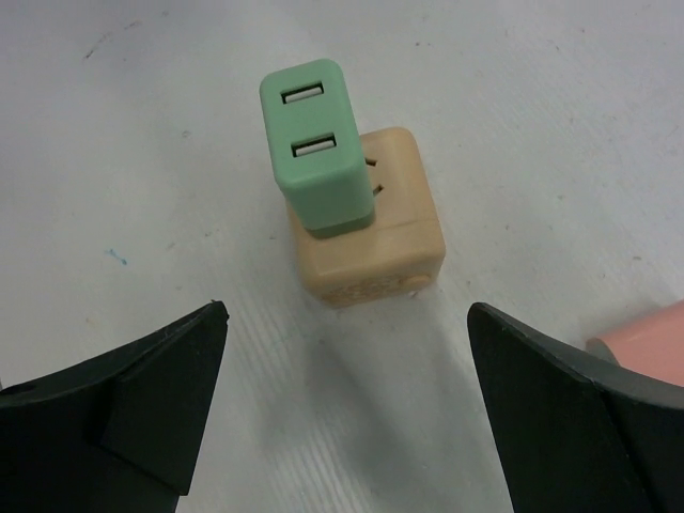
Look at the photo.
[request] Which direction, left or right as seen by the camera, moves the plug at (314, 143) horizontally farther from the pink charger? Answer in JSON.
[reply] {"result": "left"}
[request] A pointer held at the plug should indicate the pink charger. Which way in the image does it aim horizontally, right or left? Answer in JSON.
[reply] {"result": "right"}
